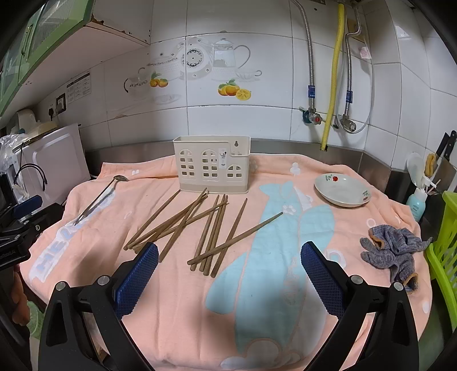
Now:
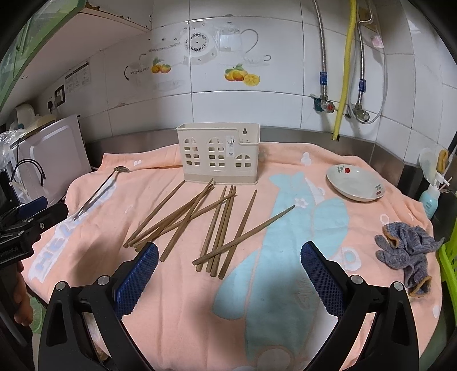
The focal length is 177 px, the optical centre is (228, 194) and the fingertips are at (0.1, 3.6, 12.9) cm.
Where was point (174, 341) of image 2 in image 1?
[169, 333]
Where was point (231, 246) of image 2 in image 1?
[223, 248]
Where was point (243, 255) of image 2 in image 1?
[233, 256]
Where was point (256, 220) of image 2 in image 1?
[246, 225]
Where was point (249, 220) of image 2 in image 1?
[239, 225]
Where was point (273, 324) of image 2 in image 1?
[262, 318]
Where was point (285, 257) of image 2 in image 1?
[272, 258]
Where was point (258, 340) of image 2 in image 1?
[247, 332]
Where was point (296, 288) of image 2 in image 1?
[282, 286]
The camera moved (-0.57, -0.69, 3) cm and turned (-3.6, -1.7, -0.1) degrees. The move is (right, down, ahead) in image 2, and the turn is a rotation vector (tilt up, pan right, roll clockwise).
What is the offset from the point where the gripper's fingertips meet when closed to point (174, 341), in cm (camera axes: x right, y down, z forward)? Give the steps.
Same point in image 1: (169, 333)
Lens distortion: too large to triangulate
Estimated depth ≈ 14.9 cm
Right of the camera ≈ -6.5 cm
Down from the camera ≈ 17.7 cm
From the fingertips = (right, down, depth) − fingertips = (-6.5, 17.7, 14.9) − (0.1, 3.6, 12.9) = (-6.6, 14.1, 2.0) cm
Would closing now pinch that exact spot? no
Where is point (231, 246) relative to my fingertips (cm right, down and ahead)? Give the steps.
Same point in image 1: (223, 248)
Lens distortion: too large to triangulate
Estimated depth ≈ 27.8 cm
Right of the camera ≈ 0.6 cm
Down from the camera ≈ 8.4 cm
From the fingertips = (right, down, depth) − fingertips = (0.6, 8.4, 27.8) − (0.1, 3.6, 12.9) = (0.5, 4.8, 14.9) cm
Would closing now pinch that exact spot? no
